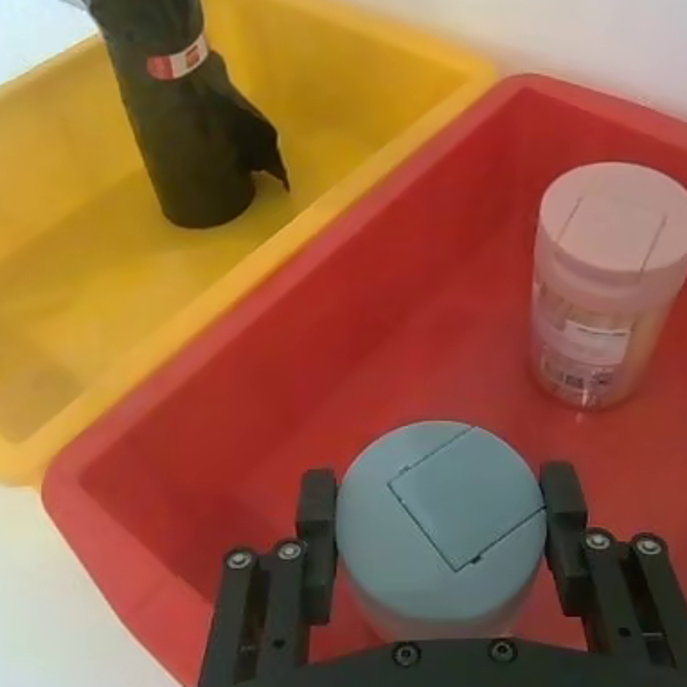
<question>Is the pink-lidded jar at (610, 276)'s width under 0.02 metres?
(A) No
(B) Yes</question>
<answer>A</answer>
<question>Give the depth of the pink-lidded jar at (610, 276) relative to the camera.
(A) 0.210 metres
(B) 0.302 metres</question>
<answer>A</answer>
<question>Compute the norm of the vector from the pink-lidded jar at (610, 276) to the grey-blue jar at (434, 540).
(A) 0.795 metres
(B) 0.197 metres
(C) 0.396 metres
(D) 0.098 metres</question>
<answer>D</answer>
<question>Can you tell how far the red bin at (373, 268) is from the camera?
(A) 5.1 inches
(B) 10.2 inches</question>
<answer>B</answer>
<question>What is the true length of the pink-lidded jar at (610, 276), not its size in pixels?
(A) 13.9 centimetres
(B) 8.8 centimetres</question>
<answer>B</answer>
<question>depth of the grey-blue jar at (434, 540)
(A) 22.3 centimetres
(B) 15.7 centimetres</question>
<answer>B</answer>
